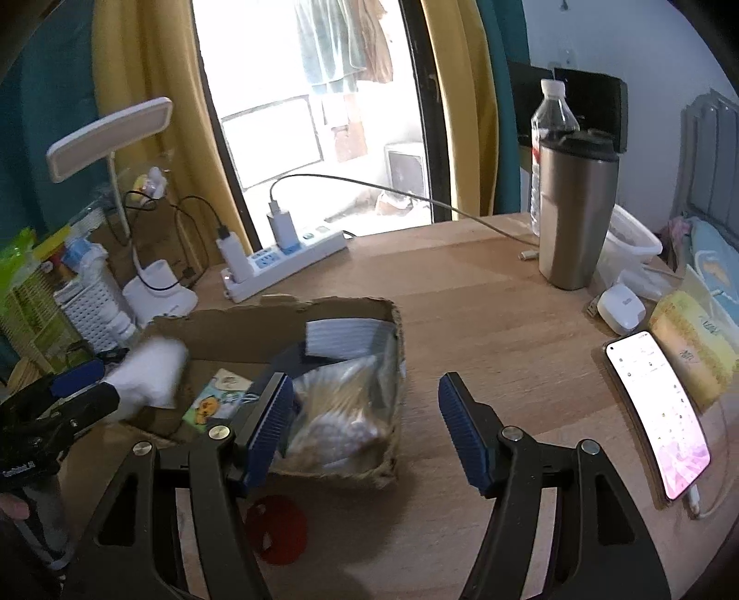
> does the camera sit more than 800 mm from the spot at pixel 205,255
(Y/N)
N
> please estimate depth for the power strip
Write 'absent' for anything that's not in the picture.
379 mm
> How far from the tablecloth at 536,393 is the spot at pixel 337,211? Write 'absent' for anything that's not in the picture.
absent
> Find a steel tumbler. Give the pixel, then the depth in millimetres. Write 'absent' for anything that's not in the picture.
575,212, 205 mm
